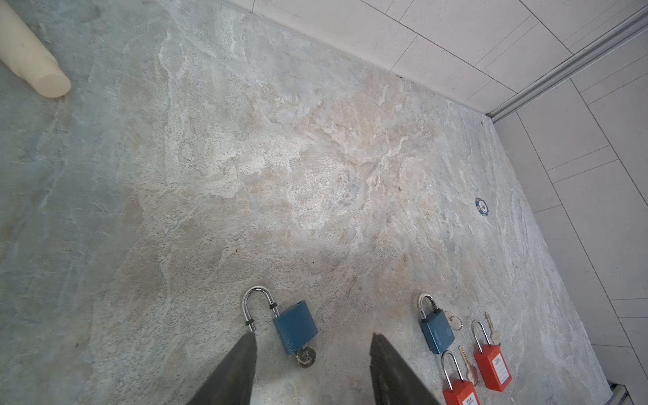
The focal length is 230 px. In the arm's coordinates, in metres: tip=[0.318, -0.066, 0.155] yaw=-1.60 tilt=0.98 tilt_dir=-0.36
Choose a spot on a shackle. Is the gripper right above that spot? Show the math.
Shackle: pixel (264, 290)
Going straight down, the gripper lands at: (240, 337)
Error right in the image: about 0.017 m
Error up in the image: about 0.041 m
Image right, in the arm's axes = (cos(yaw), sin(yaw)) = (cos(-1.60), sin(-1.60)) = (-0.029, -1.000)
Image up, in the arm's axes = (-sin(yaw), cos(yaw)) = (1.000, -0.029)
Move = error right * image right + error up * image up = 0.017 * (-0.029, -1.000) + 0.041 * (1.000, -0.029) = (0.041, -0.018) m
Goal = tip + move = (0.318, -0.066) + (0.041, -0.018) = (0.359, -0.084) m
Distance to move = sqrt(0.041^2 + (-0.018)^2) = 0.045 m
Lined up (within 0.02 m)? 0.045 >= 0.02, so no
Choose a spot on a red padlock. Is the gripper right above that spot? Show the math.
Red padlock: pixel (491, 363)
Going straight down, the gripper lands at: (240, 337)
Error right in the image: about 0.358 m
Error up in the image: about -0.038 m
Image right, in the arm's axes = (cos(yaw), sin(yaw)) = (cos(-1.60), sin(-1.60)) = (-0.029, -1.000)
Image up, in the arm's axes = (-sin(yaw), cos(yaw)) = (1.000, -0.029)
Move = error right * image right + error up * image up = 0.358 * (-0.029, -1.000) + (-0.038) * (1.000, -0.029) = (-0.048, -0.357) m
Goal = tip + move = (0.318, -0.066) + (-0.048, -0.357) = (0.270, -0.423) m
Distance to move = sqrt((-0.048)^2 + (-0.357)^2) = 0.360 m
Lined up (within 0.02 m)? 0.360 >= 0.02, so no
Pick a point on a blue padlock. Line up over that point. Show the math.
Blue padlock: pixel (435, 326)
Going straight down, the gripper lands at: (240, 337)
Error right in the image: about 0.256 m
Error up in the image: about 0.008 m
Image right, in the arm's axes = (cos(yaw), sin(yaw)) = (cos(-1.60), sin(-1.60)) = (-0.029, -1.000)
Image up, in the arm's axes = (-sin(yaw), cos(yaw)) = (1.000, -0.029)
Move = error right * image right + error up * image up = 0.256 * (-0.029, -1.000) + 0.008 * (1.000, -0.029) = (0.001, -0.256) m
Goal = tip + move = (0.318, -0.066) + (0.001, -0.256) = (0.319, -0.322) m
Distance to move = sqrt(0.001^2 + (-0.256)^2) = 0.256 m
Lined up to begin with (within 0.02 m)? 0.256 >= 0.02, so no
